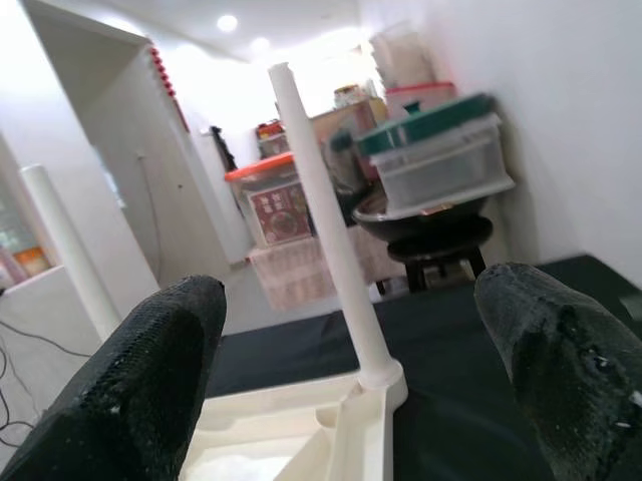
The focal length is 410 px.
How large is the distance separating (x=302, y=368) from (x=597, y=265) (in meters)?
0.473

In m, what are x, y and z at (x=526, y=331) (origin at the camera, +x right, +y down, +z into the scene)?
(0.039, 0.019, 0.077)

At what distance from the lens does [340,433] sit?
41.6 centimetres

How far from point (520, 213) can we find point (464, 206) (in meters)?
0.201

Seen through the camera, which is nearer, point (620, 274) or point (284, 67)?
point (284, 67)

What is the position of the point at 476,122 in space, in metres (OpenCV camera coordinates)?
(0.319, -0.232, 0.835)

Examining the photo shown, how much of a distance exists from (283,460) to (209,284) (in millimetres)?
398

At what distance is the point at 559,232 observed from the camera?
822 millimetres

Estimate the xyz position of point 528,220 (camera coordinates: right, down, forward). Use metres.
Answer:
(0.484, -0.033, 0.952)

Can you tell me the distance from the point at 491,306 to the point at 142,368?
0.243 feet

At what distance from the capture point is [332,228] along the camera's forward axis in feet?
1.398

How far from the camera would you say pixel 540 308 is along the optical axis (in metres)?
0.074

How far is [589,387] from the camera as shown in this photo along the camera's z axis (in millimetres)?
63

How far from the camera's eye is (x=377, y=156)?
0.911 m

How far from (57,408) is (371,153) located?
924 millimetres

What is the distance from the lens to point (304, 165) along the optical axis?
0.414 m

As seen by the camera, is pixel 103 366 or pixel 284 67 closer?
pixel 103 366

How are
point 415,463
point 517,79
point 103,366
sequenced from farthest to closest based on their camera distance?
point 517,79
point 415,463
point 103,366

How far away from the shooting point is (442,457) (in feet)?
1.263

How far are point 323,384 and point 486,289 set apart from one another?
0.433 metres

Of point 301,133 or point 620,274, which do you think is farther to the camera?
point 620,274

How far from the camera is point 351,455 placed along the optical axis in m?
0.389

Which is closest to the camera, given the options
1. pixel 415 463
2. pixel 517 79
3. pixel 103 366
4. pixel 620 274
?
pixel 103 366
